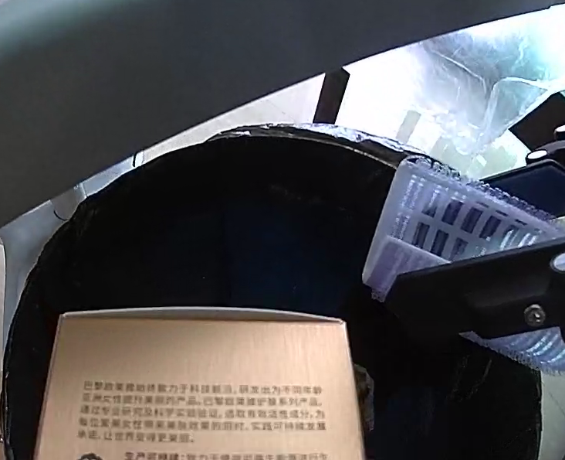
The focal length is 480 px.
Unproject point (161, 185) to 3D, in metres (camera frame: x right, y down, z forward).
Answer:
(-0.048, -0.019, 0.188)

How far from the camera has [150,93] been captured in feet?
0.250

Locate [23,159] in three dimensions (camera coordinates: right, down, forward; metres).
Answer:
(-0.040, -0.012, 0.067)

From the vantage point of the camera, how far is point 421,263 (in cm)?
12.2

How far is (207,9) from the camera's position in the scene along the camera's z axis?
71mm

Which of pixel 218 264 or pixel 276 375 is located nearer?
pixel 276 375

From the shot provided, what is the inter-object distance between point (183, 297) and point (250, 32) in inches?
5.03

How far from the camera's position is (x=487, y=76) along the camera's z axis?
1.400 feet

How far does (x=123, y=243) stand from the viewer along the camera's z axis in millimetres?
187

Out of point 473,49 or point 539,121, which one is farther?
point 539,121

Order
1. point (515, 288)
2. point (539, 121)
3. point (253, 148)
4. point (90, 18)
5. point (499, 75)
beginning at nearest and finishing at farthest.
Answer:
point (90, 18) < point (515, 288) < point (253, 148) < point (499, 75) < point (539, 121)

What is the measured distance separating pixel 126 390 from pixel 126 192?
13.1cm

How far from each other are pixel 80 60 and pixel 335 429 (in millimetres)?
69

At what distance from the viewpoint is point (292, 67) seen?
0.316ft

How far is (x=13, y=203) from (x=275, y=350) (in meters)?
0.051

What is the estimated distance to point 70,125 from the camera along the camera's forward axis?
6.9cm

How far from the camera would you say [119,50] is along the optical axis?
66 millimetres

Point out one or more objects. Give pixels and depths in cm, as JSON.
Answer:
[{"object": "black-lined bin", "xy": [456, 454], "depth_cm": 18.6}, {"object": "grey lid", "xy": [78, 107], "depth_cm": 6.8}, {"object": "tan box", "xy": [197, 432], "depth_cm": 6.6}]
